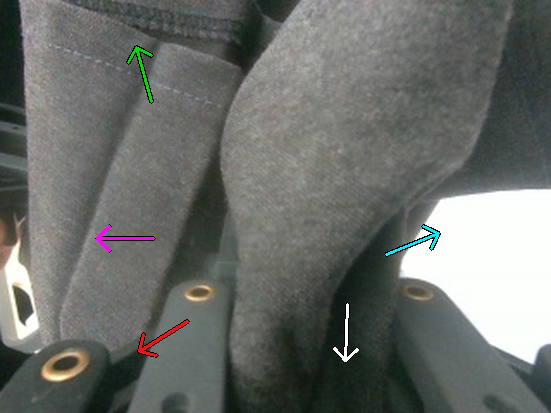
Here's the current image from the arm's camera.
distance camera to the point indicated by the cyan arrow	259 mm
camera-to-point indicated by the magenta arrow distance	101 mm
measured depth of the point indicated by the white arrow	66 mm
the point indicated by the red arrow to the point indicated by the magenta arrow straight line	45 mm
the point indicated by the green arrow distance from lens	86 mm
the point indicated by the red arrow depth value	67 mm
